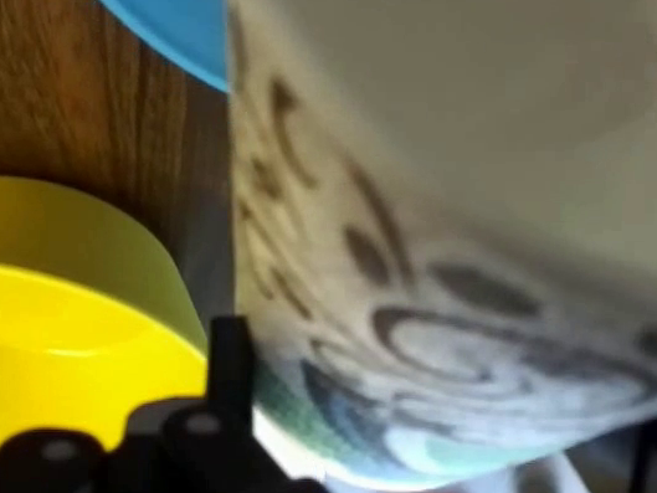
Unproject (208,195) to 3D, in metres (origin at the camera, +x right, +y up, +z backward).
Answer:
(-0.046, 0.019, -0.344)

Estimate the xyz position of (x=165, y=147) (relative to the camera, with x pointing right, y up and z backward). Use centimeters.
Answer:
(-5.9, 3.6, -32.3)

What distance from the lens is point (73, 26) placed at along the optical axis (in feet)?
0.924

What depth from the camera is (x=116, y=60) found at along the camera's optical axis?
292 mm

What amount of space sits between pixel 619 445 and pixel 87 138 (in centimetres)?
23.2

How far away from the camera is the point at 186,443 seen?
0.116m

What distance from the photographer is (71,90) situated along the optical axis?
0.302 m

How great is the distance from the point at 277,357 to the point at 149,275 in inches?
7.64

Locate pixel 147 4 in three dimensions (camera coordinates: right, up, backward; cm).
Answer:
(-4.0, 5.3, -19.7)

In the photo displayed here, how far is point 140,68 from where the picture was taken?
0.966 feet

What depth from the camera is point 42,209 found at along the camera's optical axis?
0.307 metres

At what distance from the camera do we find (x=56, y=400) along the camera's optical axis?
1.363ft

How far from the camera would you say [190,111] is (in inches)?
12.17

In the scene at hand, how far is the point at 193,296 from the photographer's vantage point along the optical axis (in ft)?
1.297
